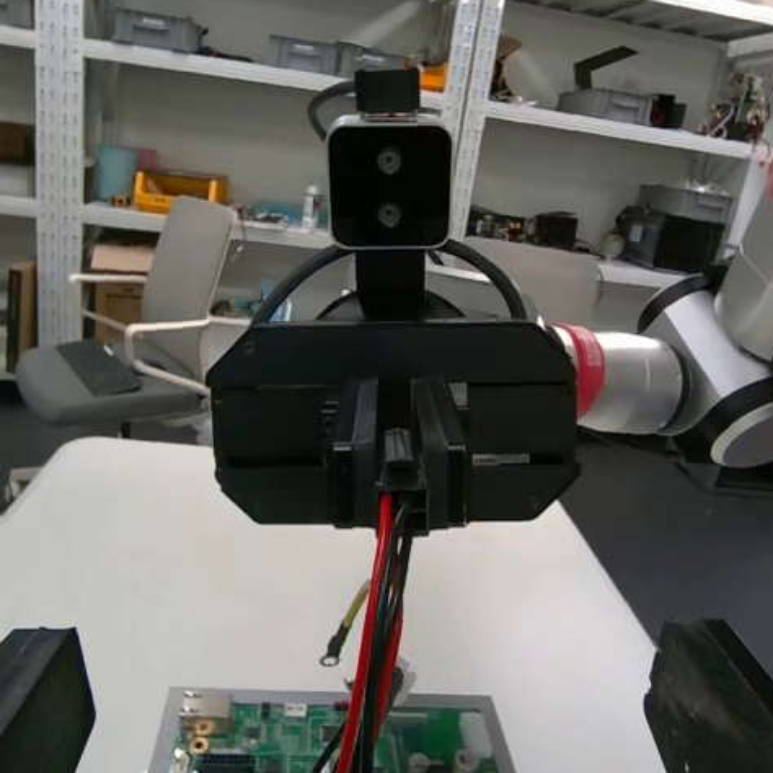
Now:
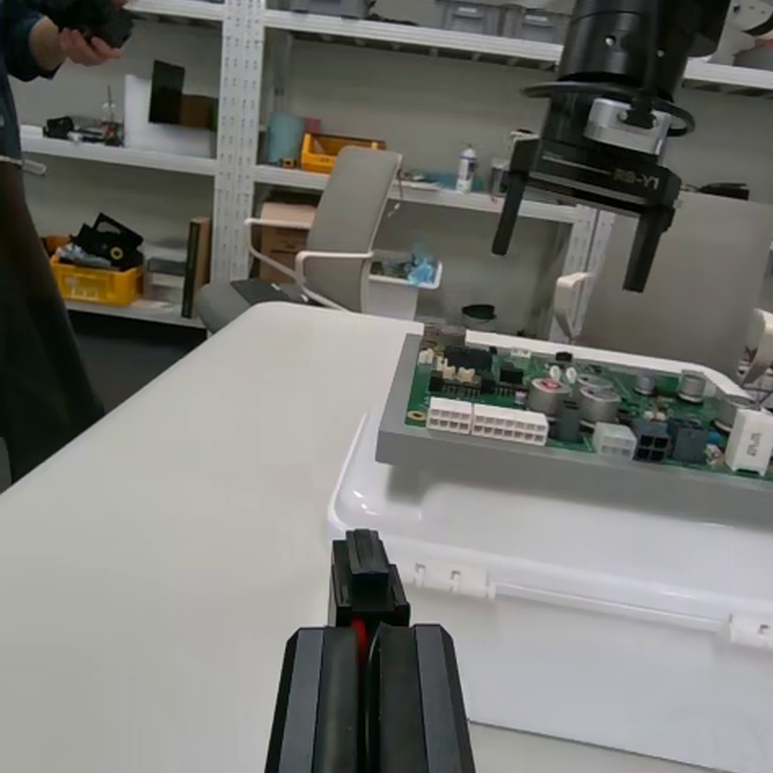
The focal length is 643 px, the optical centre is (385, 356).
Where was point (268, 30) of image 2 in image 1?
[88, 60]
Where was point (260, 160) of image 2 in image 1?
[88, 198]
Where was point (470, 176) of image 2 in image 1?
[315, 213]
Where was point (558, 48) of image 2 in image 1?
hidden
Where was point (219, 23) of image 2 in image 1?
[30, 51]
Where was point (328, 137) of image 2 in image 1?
[163, 175]
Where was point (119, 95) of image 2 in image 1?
out of view
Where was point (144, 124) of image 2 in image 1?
out of view
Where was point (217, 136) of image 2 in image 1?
[36, 174]
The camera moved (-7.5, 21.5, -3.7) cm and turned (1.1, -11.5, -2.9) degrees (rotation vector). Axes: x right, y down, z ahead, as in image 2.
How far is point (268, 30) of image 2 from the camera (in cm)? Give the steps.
In image 1: (88, 60)
Lens distortion: small
With the camera's turn undone = (88, 60) rotated by (-1.1, 11.5, 2.9) degrees = (248, 83)
Shift in y = 83 − 30 = 53 px
Pixels from centre = 83 − 356 = -273 px
Depth = (focal length × move down − pixels from centre × move ahead) / shift = (643 × 21.5 − (-273) × (-3.7)) / 53 = (13824.5 − 1010.1) / 53 = 12814.4 / 53 = 241.8 cm
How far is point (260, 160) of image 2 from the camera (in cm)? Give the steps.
In image 1: (88, 198)
Lens distortion: small
With the camera's turn undone = (88, 198) rotated by (-1.1, 11.5, 2.9) degrees = (241, 210)
Shift in y = 210 − 160 = 50 px
Pixels from centre = 210 − 356 = -146 px
Depth = (focal length × move down − pixels from centre × move ahead) / shift = (643 × 21.5 − (-146) × (-3.7)) / 50 = (13824.5 − 540.2) / 50 = 13284.3 / 50 = 265.7 cm
